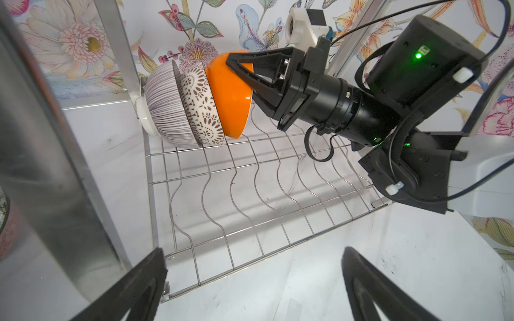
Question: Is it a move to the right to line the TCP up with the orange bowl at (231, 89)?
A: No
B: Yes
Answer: A

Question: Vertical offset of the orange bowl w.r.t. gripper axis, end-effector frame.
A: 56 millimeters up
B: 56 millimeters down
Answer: A

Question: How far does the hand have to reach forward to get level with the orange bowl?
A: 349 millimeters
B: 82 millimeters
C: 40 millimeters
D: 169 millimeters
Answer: D

